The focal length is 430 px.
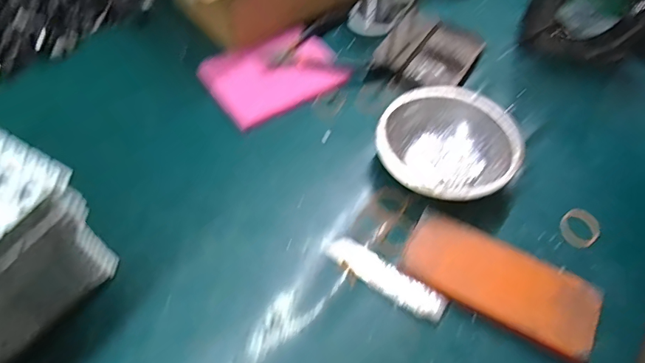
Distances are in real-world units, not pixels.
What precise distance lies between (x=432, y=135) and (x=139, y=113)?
0.310 meters

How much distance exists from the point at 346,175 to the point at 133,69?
0.919ft

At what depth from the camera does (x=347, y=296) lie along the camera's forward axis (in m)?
0.353

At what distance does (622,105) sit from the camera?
479mm

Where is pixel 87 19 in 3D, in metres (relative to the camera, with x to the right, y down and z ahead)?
(-0.291, -0.200, 0.537)

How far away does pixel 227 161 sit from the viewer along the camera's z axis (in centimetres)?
43.5

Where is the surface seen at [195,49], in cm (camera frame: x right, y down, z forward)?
(-15.5, -16.1, 52.9)

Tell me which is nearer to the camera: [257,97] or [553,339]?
[553,339]

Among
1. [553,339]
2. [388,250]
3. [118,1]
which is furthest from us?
[118,1]

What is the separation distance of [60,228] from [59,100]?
0.801ft

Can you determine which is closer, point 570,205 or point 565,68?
point 570,205

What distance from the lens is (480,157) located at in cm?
42.0

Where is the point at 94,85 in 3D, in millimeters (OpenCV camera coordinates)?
(-251, -105, 477)

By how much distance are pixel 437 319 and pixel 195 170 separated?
260mm

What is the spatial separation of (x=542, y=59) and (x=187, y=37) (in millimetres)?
432

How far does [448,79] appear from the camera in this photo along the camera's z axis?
1.610ft

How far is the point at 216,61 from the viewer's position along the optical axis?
1.647 ft

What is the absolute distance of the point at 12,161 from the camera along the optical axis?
10.34 inches

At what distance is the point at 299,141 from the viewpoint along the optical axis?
0.450 m

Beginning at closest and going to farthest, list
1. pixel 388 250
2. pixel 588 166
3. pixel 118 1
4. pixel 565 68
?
pixel 388 250
pixel 588 166
pixel 565 68
pixel 118 1

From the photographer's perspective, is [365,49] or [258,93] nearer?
[258,93]

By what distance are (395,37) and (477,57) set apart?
0.097 metres

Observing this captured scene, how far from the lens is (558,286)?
34.1cm
